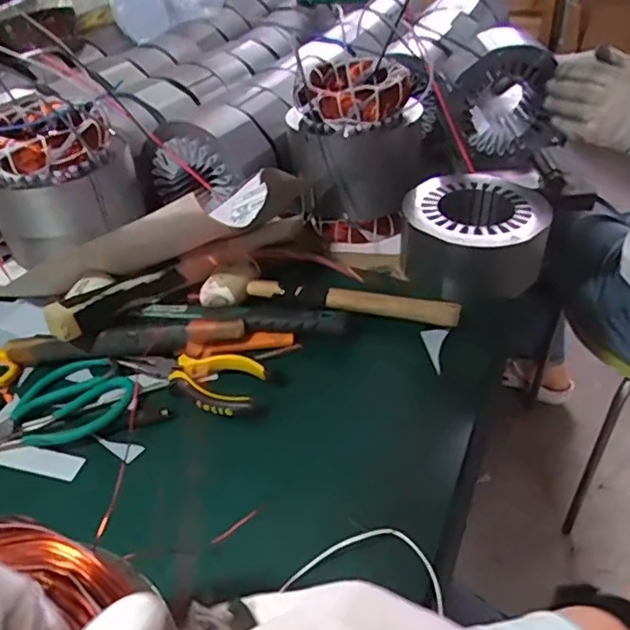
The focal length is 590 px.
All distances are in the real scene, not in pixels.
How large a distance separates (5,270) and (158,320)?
9.85 inches

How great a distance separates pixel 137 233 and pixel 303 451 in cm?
24.8

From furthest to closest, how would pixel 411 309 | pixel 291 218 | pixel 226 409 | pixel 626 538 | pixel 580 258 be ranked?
pixel 626 538 > pixel 580 258 > pixel 291 218 > pixel 411 309 > pixel 226 409

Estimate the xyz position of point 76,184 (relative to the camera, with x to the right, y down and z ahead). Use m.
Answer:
(-0.248, -0.136, 0.616)

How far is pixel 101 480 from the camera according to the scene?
47.6 cm

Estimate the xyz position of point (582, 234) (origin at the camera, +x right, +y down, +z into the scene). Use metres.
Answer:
(0.466, -0.139, 1.025)

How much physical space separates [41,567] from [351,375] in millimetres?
364

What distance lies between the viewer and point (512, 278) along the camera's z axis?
61.8 centimetres

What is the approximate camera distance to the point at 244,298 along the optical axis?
609mm

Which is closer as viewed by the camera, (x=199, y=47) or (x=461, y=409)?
(x=461, y=409)

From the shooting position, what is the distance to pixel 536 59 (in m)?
0.727

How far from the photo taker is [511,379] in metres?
1.641

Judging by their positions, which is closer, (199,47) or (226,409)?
(226,409)

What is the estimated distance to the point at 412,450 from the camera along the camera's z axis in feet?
1.714

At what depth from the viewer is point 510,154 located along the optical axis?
2.674 ft

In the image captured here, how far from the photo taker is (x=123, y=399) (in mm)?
533

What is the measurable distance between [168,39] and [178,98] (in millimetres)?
353

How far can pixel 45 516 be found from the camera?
46.0 centimetres

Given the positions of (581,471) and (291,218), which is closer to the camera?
(291,218)

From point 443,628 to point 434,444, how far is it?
0.306 meters

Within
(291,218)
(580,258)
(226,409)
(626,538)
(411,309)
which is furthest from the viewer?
(626,538)

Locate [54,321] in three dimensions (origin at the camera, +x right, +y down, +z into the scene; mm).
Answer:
(-235, 6, 534)

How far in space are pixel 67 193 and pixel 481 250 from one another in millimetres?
430
